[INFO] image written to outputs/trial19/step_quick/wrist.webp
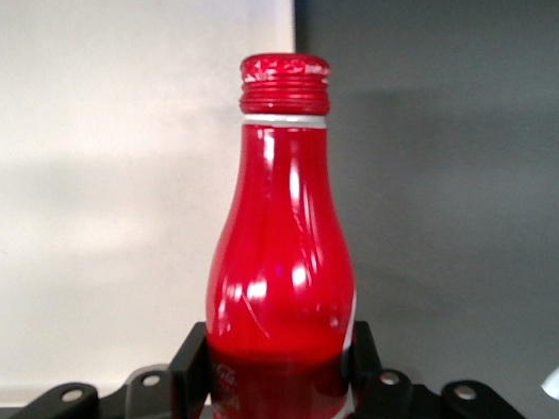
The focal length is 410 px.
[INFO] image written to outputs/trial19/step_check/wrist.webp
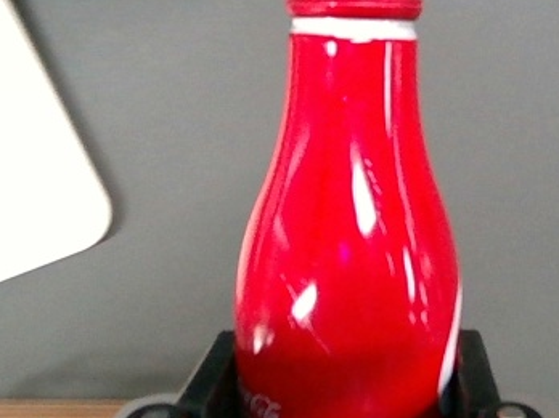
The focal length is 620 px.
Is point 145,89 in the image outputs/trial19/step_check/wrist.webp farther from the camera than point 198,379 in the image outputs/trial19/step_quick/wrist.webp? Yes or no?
yes
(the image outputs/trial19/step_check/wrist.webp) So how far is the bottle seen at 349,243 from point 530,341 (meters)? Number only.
0.485
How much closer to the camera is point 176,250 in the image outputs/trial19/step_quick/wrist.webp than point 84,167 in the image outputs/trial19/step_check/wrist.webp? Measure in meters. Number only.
0.289
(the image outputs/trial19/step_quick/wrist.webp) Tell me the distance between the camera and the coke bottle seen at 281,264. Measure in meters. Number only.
0.119
